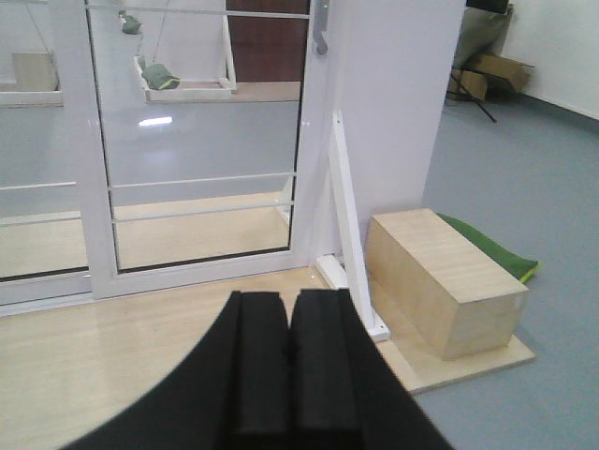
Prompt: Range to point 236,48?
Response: Its depth is about 1.28m.

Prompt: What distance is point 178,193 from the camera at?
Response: Somewhere near 1.41m.

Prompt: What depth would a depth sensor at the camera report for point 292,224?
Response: 1.59m, roughly.

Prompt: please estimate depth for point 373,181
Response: Roughly 1.61m.

